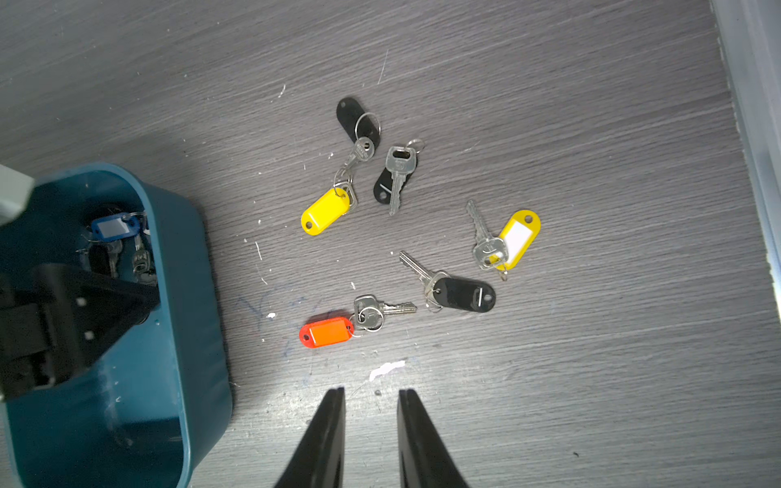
### Wiping the photo from its right edge toward its left edge, which gets reached sooner, the key at (462, 293) or the yellow tag at (332, 205)?
The key.

### If the photo is flipped horizontally, on which side of the key at (462, 293) would the blue tag at (120, 226) appear: left or right?
Right.

### Would telling the robot to swing its gripper leftward in the camera frame send it away from it or toward it, with respect to the yellow tag at (332, 205)?
Toward it.

